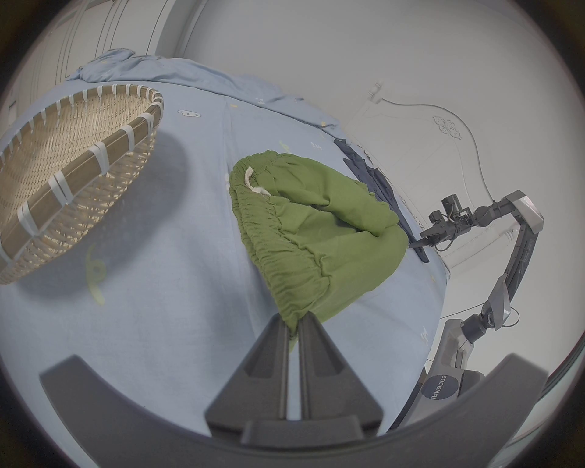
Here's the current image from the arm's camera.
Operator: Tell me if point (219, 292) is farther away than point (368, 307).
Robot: No.
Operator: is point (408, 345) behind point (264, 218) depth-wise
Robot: Yes.
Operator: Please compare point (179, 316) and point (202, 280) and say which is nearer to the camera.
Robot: point (179, 316)
